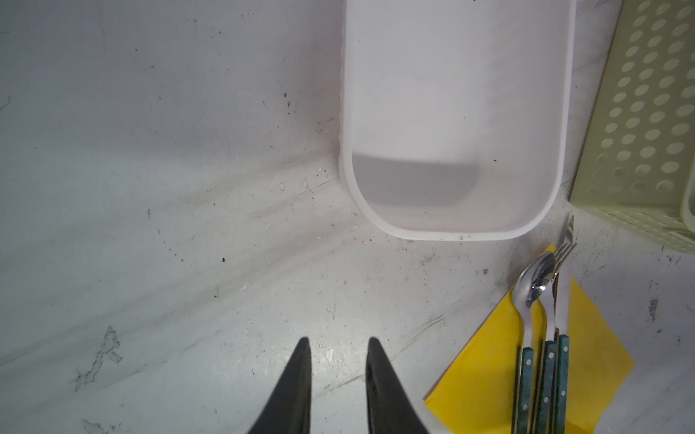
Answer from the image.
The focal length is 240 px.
[request] Is the handle seen at (525, 364) to the right or left of the gripper in the image?
(A) right
(B) left
[reply] (A)
[request] Determine whether the white tub seen at (457, 69) lies to the left or right of the gripper fingers in image coordinates.
(A) right
(B) left
[reply] (A)
[request] Looking at the photo, should the gripper move up or down to increase its distance from the white tub seen at (457, 69)?
(A) down
(B) up
[reply] (A)
[request] I need the gripper to get away from the handle seen at (525, 364). In the image, should it go down or up?
(A) down
(B) up
[reply] (B)
[request] gripper goes 6 cm forward, fingertips short of the handle seen at (525, 364)?
(A) No
(B) Yes
[reply] (B)
